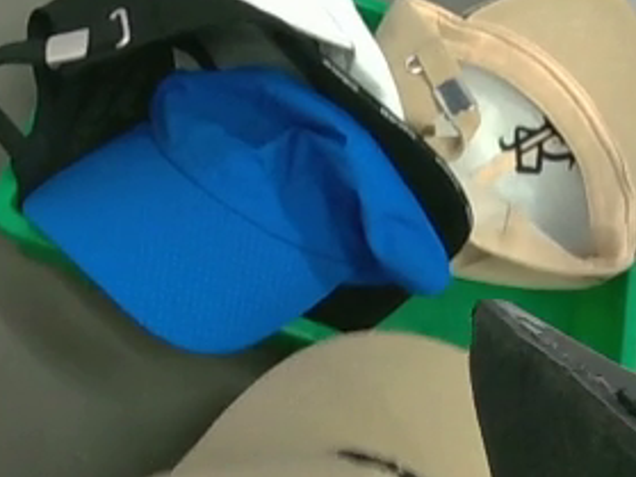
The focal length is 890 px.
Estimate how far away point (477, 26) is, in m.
0.550
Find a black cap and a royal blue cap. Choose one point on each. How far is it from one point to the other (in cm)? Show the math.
Black cap: at (101, 46), depth ≈ 43.1 cm
Royal blue cap: at (222, 217), depth ≈ 47.0 cm
Offset in the image plane ≈ 10.2 cm
Depth offset = 47.0 − 43.1 = 3.9 cm
Distance = √(offset in the image plane² + depth offset²) = √(10.2² + 3.9²) = 10.9 cm
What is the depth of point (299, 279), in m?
0.474
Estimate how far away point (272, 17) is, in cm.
44.1
